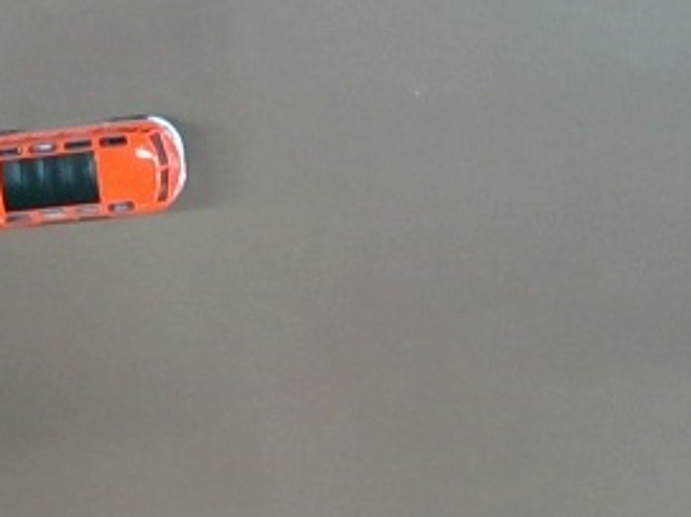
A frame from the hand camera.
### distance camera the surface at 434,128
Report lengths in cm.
56.5 cm.

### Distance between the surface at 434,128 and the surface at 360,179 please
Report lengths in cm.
4.9 cm.

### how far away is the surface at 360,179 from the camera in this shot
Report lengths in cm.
56.5 cm.

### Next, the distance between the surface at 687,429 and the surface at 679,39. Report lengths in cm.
22.9 cm.

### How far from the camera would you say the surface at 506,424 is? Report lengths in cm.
61.3 cm.

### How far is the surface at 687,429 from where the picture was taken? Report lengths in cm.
63.0 cm.

